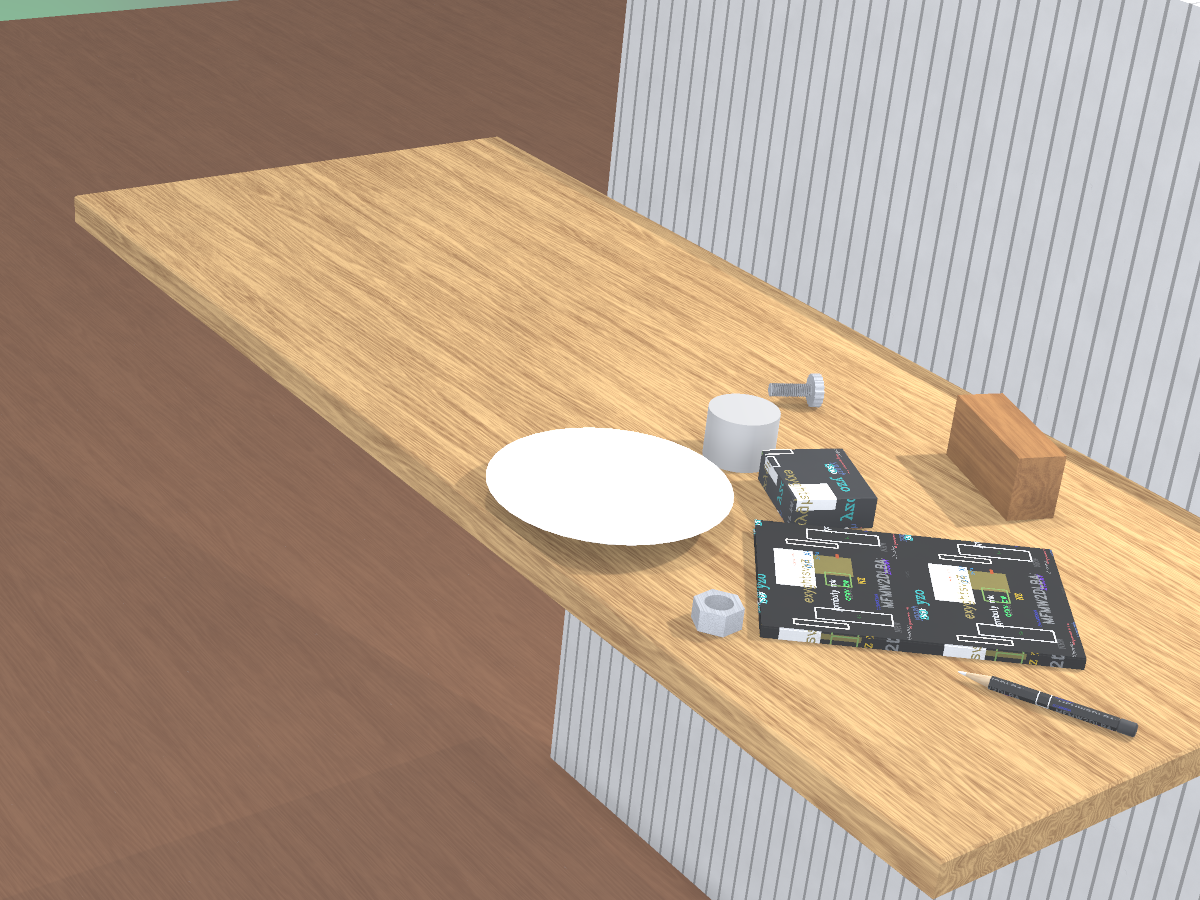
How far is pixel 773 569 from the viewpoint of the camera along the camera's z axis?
1.496m

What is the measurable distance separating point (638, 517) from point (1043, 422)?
2.002ft

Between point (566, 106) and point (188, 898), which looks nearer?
point (188, 898)

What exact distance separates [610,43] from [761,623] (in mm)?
4908

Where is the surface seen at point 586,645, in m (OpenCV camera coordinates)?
(-0.018, 0.260, 2.740)

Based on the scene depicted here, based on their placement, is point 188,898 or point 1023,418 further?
point 188,898

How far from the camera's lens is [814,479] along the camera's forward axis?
62.64 inches

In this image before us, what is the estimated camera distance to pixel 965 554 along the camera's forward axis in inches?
60.79

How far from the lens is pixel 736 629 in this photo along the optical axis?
1430 mm

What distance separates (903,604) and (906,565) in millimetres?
58

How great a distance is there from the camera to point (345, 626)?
10.249 feet

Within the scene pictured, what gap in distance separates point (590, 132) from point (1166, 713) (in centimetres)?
412.8

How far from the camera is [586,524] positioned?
154.1 centimetres

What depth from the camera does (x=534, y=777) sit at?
2826 mm

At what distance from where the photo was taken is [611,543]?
4.866 ft

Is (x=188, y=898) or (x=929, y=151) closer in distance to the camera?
(x=929, y=151)

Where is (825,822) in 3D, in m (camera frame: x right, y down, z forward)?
(0.263, 0.435, 2.410)
